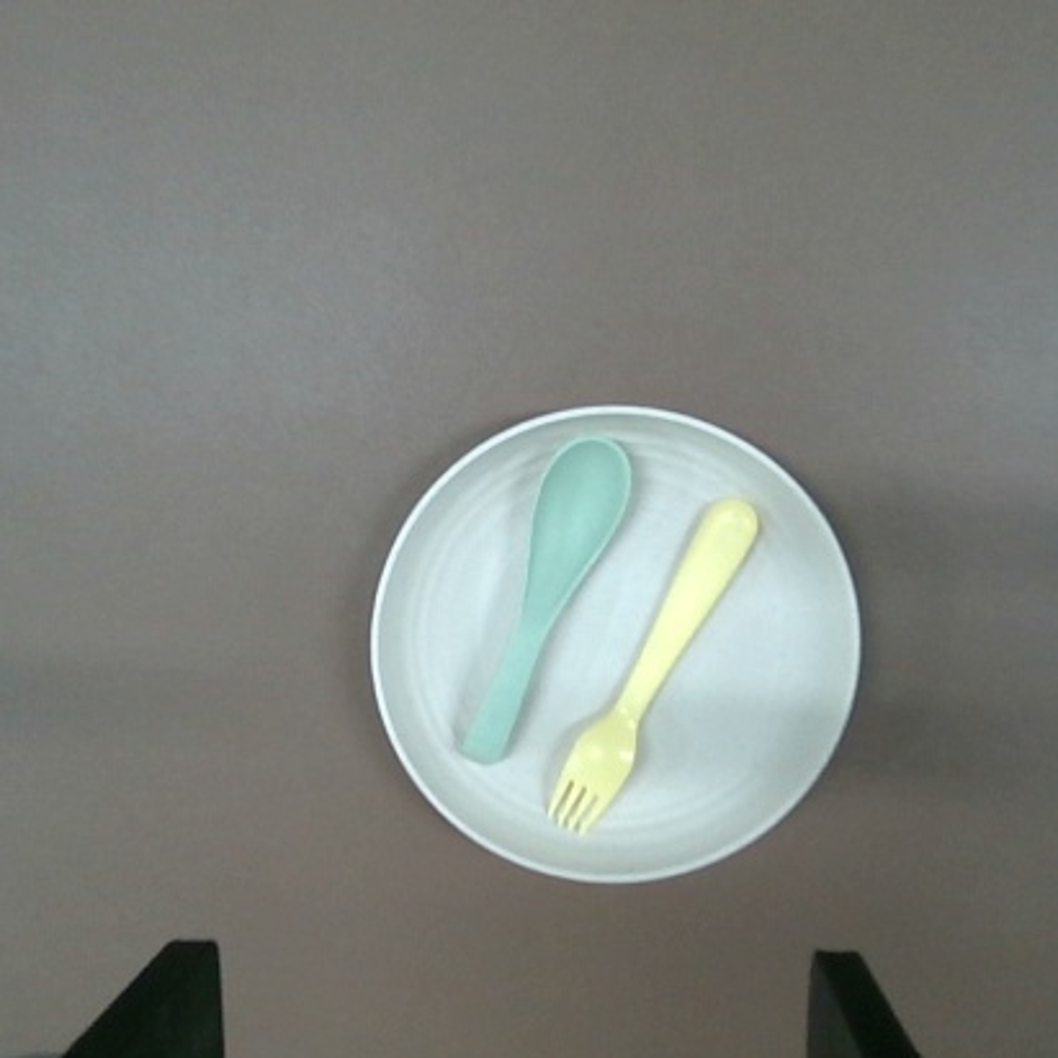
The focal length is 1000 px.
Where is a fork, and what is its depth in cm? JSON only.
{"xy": [598, 770], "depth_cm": 43.2}
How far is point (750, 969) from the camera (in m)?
0.464
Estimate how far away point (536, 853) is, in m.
0.435
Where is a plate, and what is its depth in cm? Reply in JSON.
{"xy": [745, 722], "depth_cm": 43.7}
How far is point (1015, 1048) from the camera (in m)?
0.473
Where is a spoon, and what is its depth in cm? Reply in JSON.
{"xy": [580, 495], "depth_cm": 40.5}
